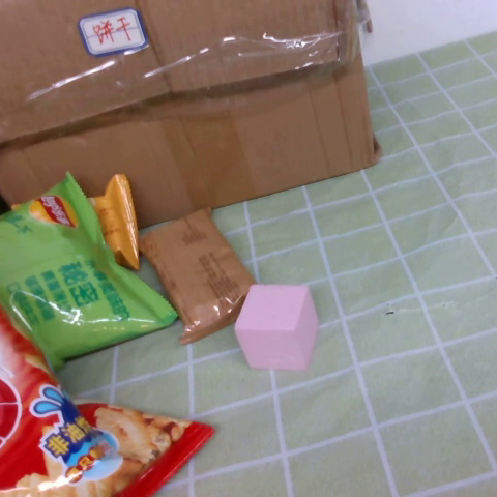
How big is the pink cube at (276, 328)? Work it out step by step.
True size: about 4.9 cm
Endpoints: (276, 285), (276, 368)
Size in pixels = 368 - 285 = 83 px
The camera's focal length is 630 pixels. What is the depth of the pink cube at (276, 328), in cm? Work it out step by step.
Depth = focal length * true size / size in pixels = 630 * 4.9 / 83 = 37.2 cm
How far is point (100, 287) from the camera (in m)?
0.40
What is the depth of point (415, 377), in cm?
35.1
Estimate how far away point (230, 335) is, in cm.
40.3
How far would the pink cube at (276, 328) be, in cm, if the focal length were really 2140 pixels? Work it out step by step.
Depth = focal length * true size / size in pixels = 2140 * 4.9 / 83 = 126.3 cm
